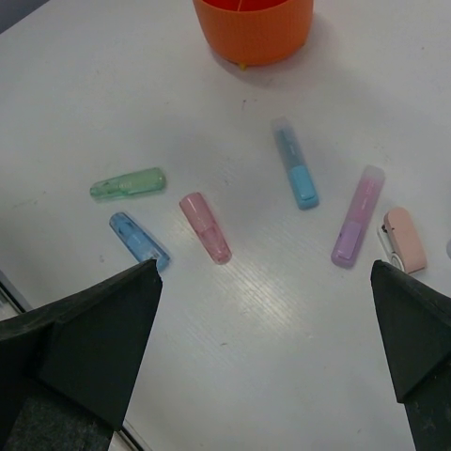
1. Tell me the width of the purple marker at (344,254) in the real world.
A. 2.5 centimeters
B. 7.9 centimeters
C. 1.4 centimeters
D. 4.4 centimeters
A
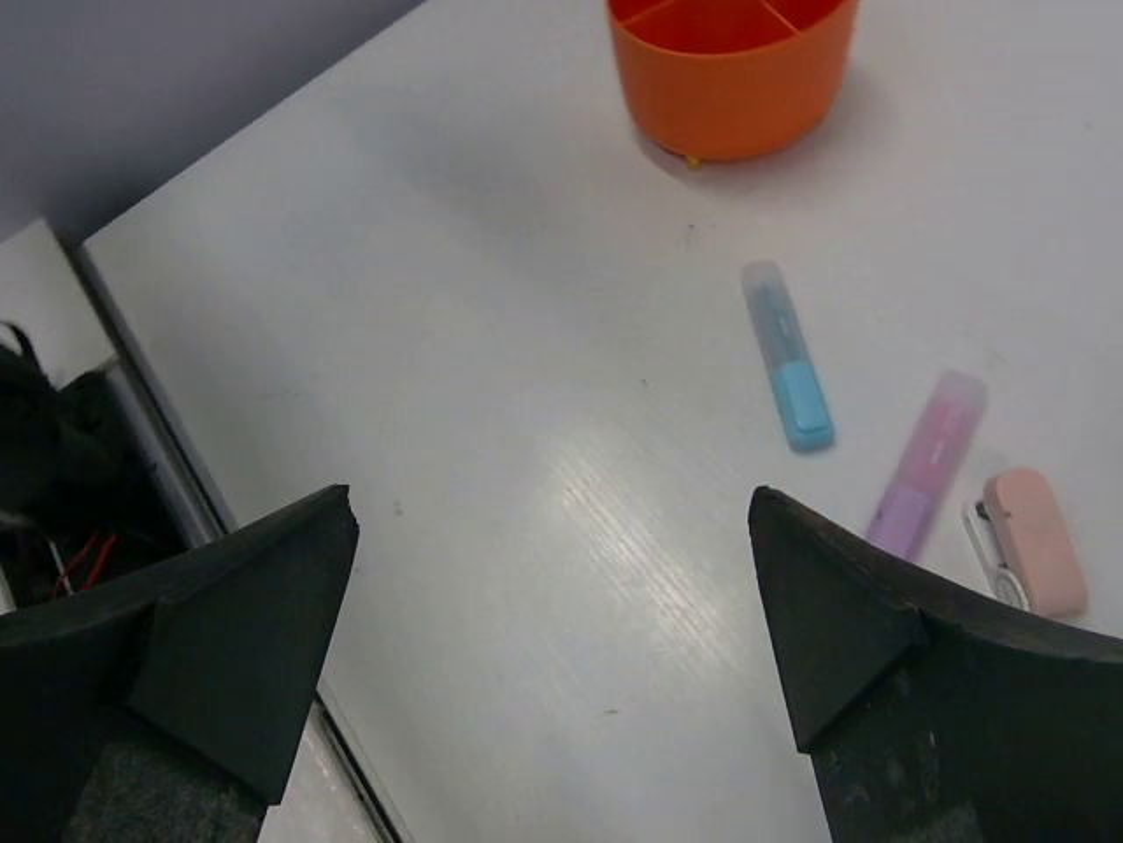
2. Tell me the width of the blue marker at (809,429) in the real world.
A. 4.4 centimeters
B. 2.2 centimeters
B
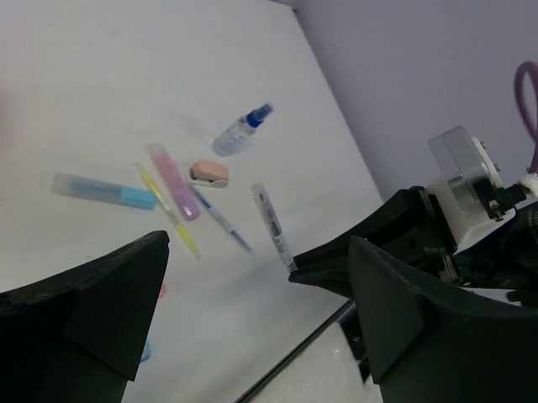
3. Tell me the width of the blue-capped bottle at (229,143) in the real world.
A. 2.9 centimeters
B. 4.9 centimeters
A
